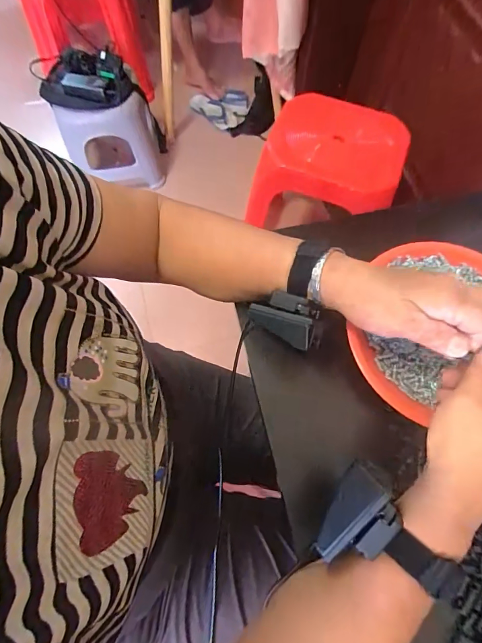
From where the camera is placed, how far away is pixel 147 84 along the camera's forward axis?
1401 millimetres

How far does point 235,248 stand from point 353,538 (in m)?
0.254

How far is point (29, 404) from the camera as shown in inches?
8.50

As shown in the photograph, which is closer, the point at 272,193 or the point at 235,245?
the point at 235,245

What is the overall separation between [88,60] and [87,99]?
0.346ft

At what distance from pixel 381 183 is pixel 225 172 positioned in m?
0.975

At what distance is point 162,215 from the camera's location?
0.366 meters

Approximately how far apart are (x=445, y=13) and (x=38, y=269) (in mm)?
1203

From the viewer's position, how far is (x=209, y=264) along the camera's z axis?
0.375 m

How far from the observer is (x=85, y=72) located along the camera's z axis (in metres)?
1.066

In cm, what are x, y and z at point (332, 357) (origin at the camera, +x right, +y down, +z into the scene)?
(9.3, 3.6, 37.8)

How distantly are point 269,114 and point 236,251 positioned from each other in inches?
54.25

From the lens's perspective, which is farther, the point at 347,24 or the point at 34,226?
the point at 347,24

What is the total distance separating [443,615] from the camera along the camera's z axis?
303mm

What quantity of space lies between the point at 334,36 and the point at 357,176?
0.674 metres

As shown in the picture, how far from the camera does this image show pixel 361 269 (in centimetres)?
30.9

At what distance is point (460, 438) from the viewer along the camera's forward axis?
255 mm

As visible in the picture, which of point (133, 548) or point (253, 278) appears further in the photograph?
point (253, 278)

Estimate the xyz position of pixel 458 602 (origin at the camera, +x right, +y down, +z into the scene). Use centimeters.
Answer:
(17.5, 22.7, 30.2)

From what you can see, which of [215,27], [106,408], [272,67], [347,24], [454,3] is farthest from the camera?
[215,27]

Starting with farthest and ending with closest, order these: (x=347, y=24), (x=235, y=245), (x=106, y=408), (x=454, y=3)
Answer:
(x=347, y=24) > (x=454, y=3) > (x=235, y=245) > (x=106, y=408)

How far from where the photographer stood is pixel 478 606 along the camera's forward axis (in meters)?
0.296

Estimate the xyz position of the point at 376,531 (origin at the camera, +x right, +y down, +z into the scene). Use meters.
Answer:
(0.090, 0.139, 0.248)
